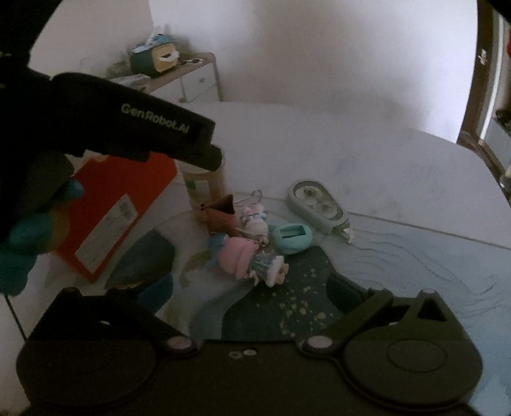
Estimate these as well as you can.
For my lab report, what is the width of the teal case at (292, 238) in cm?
4 centimeters
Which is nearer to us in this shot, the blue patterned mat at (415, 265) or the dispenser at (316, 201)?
the blue patterned mat
